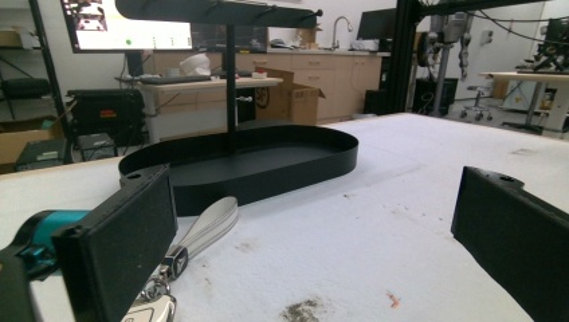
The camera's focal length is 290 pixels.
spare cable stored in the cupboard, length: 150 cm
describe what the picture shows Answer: A gripper's two black fingers frame a table with a keychain on a strap and a stand with an oval base, with a cluttered lab behind.
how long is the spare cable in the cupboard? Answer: 150 cm
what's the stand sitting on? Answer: a scuffed white tabletop
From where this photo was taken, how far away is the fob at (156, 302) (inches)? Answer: Looks like 6.5 inches.
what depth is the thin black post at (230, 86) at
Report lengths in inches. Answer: The thin black post at (230, 86) sits about 14.9 inches away.
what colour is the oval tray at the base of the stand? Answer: The oval tray is black.
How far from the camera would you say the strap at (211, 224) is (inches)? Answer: 9.2 inches, roughly.
